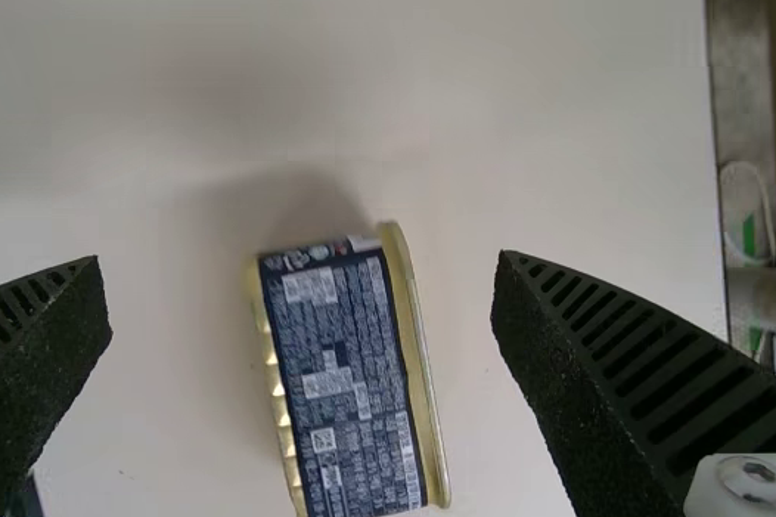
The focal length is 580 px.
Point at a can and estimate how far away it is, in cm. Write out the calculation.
Location: (337, 307)
Edge pixels: (322, 242), (377, 516)
Size in pixels = √((377 − 322)² + (516 − 242)²) = 279 px
Actual size ≈ 9.0 cm
Depth = focal length × actual size ÷ size in pixels = 580 × 9.0 ÷ 279 = 18.7 cm
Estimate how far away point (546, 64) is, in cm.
23.4
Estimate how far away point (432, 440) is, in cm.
18.7
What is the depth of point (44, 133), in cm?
20.8
